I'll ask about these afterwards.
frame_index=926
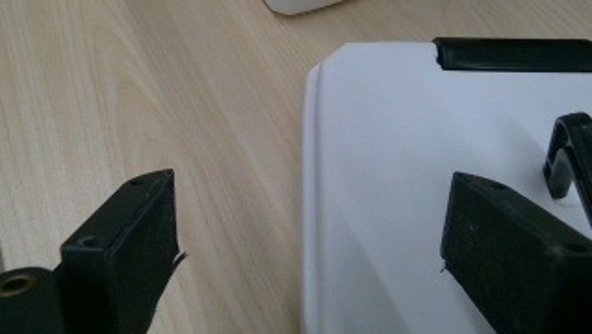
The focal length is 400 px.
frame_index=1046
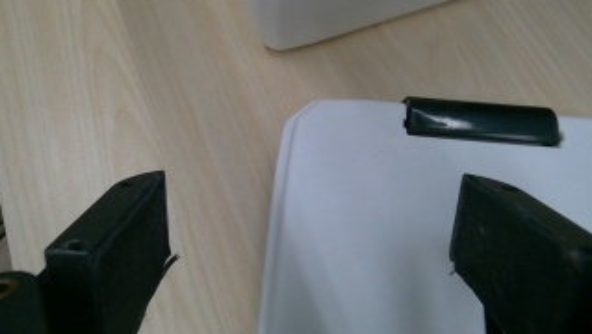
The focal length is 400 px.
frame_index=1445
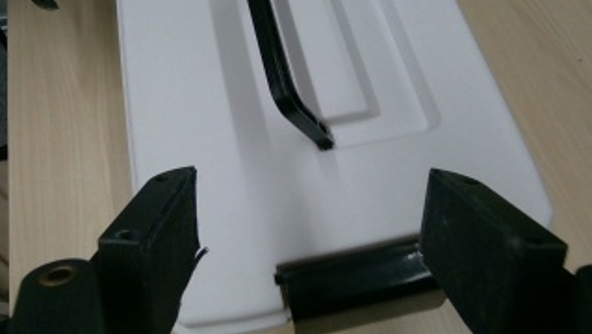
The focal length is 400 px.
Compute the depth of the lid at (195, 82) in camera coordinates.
about 19.3 cm
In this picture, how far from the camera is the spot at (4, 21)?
about 107.5 cm
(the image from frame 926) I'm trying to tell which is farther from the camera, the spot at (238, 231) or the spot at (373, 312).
the spot at (238, 231)
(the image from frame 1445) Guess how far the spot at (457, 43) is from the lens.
about 20.8 cm
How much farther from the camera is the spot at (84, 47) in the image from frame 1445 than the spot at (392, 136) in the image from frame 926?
21.2 cm
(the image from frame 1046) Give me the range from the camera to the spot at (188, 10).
about 23.7 cm
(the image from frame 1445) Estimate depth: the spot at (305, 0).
about 21.7 cm
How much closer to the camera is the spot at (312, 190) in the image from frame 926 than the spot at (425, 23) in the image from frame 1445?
5.7 cm
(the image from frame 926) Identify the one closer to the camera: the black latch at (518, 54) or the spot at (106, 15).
the black latch at (518, 54)
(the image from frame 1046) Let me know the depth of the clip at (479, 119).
about 18.7 cm
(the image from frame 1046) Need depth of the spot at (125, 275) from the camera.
about 7.3 cm
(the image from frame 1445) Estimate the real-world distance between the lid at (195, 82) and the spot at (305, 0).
about 7.6 cm
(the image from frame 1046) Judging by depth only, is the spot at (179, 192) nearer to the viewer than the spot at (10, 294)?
nope
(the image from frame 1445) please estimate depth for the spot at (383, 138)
about 19.0 cm
